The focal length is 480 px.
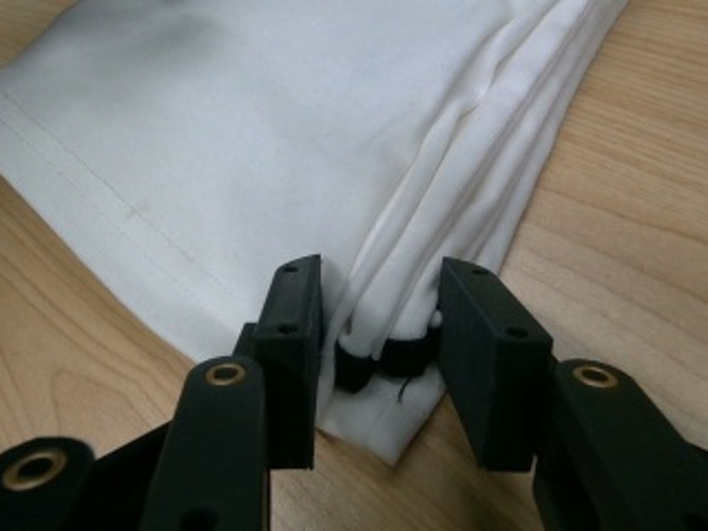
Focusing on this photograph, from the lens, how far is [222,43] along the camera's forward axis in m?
0.157

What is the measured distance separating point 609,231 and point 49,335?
153mm

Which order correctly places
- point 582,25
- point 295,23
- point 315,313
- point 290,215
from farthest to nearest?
point 295,23 > point 582,25 > point 290,215 > point 315,313

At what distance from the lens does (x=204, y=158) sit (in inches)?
5.14

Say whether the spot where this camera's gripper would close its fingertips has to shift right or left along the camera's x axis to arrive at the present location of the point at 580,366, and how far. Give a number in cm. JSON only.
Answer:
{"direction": "right", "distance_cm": 2.8}

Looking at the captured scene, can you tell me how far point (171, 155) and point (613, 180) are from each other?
0.393 ft

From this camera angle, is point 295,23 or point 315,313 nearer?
point 315,313

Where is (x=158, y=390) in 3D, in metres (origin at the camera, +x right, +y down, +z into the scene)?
(-0.049, 0.031, 0.119)

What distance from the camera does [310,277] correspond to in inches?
3.46

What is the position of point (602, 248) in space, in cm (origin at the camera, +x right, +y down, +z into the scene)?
(5.9, -0.4, 11.7)

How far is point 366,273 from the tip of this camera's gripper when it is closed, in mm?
19

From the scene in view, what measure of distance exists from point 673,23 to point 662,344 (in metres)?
0.104

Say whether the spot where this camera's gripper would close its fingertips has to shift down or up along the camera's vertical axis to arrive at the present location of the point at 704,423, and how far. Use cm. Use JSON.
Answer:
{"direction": "down", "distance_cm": 2.4}

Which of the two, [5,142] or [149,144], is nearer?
[149,144]

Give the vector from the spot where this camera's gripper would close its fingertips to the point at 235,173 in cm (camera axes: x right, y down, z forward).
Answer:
(-3.5, -3.0, 1.1)

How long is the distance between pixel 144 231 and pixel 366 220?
0.063 m

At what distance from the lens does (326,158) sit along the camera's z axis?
0.113m

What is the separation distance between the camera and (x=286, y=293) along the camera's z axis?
0.270 feet

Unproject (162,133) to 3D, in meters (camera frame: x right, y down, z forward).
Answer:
(-0.058, -0.040, 0.143)

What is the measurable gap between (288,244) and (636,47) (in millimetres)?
122

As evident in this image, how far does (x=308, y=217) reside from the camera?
105 millimetres

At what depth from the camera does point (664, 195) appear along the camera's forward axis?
120 millimetres

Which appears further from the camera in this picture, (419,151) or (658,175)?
(658,175)

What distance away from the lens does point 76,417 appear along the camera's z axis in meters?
0.120

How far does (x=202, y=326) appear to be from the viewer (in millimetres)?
104

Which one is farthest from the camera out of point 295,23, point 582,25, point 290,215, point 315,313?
point 295,23

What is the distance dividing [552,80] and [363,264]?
0.223ft
